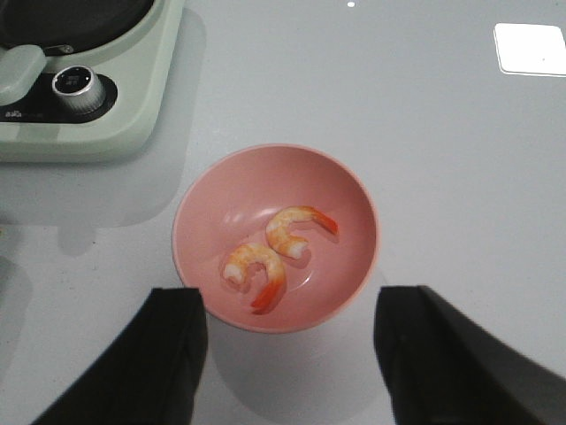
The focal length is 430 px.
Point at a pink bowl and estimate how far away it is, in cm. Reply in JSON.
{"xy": [225, 212], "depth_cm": 33.4}
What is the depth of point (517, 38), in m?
0.453
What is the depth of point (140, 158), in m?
0.393
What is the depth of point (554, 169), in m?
0.373
